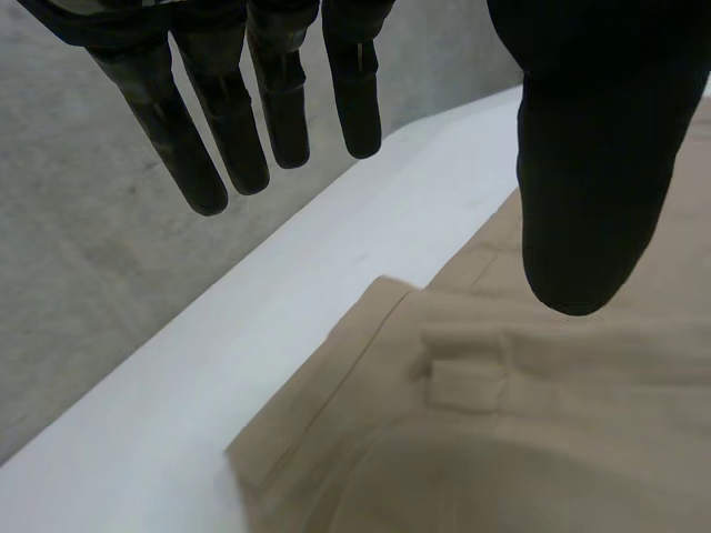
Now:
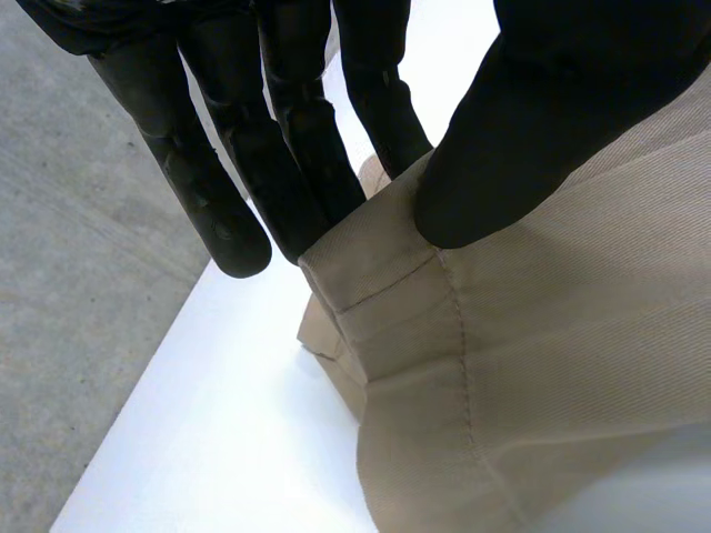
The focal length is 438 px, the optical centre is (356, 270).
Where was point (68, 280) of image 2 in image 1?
[10, 304]
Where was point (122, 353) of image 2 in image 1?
[34, 398]
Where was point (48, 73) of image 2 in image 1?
[80, 107]
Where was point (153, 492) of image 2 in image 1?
out of view
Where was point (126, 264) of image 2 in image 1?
[79, 304]
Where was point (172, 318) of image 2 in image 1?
[105, 373]
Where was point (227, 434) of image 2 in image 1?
out of view
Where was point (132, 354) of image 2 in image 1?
[45, 402]
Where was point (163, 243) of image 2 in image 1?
[126, 294]
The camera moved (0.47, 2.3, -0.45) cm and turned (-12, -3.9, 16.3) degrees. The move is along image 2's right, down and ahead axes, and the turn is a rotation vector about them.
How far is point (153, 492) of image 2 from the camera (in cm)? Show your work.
Match in image 1: out of view, so can't triangulate
Depth by eye: about 32.4 cm
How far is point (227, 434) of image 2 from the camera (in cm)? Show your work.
Match in image 1: out of view, so can't triangulate
Depth by eye: about 29.7 cm
